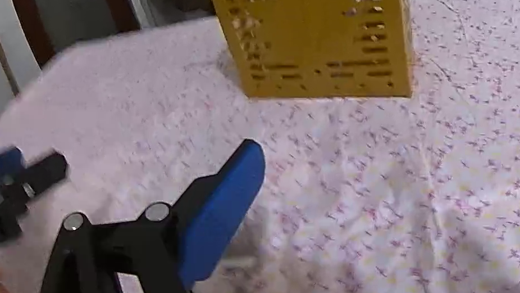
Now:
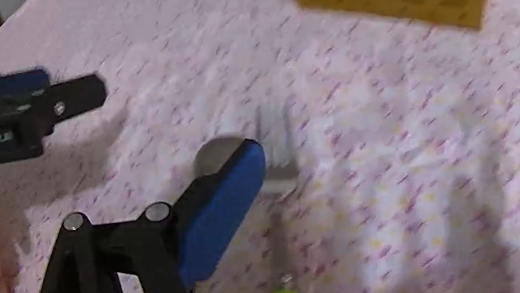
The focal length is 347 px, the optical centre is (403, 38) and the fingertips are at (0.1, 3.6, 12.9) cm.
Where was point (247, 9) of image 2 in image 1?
[203, 104]
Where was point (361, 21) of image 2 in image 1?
[301, 104]
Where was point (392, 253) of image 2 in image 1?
out of view
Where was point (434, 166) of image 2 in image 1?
[370, 232]
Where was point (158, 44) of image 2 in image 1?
[131, 145]
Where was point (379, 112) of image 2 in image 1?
[319, 189]
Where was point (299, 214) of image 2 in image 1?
[259, 286]
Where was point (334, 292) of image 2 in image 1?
out of view
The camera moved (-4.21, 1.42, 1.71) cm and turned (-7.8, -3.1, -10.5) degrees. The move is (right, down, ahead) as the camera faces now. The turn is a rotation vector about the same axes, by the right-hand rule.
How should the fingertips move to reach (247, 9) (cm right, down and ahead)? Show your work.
Same point in image 1: (203, 104)
Lens distortion: too large to triangulate
Depth by eye ~ 27.9 cm
Right of the camera ~ -13.5 cm
Down from the camera ~ -2.5 cm
From the fingertips = (right, down, depth) - fingertips = (-13.5, -2.5, 27.9) - (0.1, 3.6, 12.9) = (-13.6, -6.1, 15.0) cm
Would the fingertips close on that exact spot? no
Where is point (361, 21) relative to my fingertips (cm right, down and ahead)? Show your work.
Same point in image 1: (301, 104)
Lens distortion: too large to triangulate
Depth by eye ~ 26.7 cm
Right of the camera = (x - centre x) * depth / focal length = (361 - 403) * 26.7 / 347 = -3.2 cm
Down from the camera = (y - centre y) * depth / focal length = (21 - 38) * 26.7 / 347 = -1.3 cm
From the fingertips = (right, down, depth) - fingertips = (-3.2, -1.3, 26.7) - (0.1, 3.6, 12.9) = (-3.3, -4.9, 13.8) cm
Would the fingertips close on that exact spot? no
